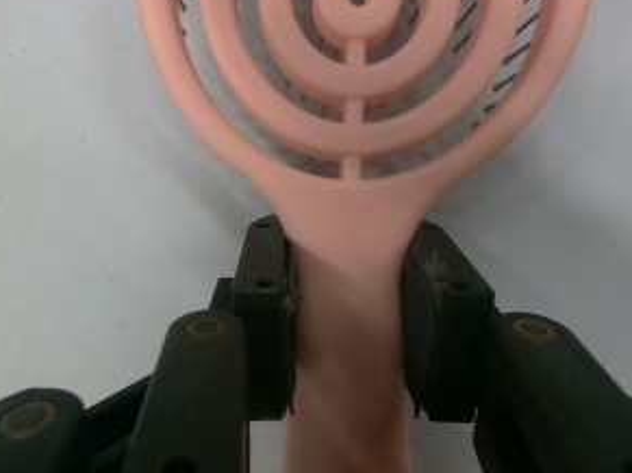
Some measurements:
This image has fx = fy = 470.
The z-distance from the camera to the surface at (118, 161) is 4.2 in.
The z-distance from the camera to the surface at (259, 285) is 2.8 in.
The z-distance from the camera to the surface at (216, 31) is 2.6 in.
The z-distance from the camera to the surface at (274, 413) is 2.9 in.
The z-distance from the camera to the surface at (250, 250) is 3.1 in.
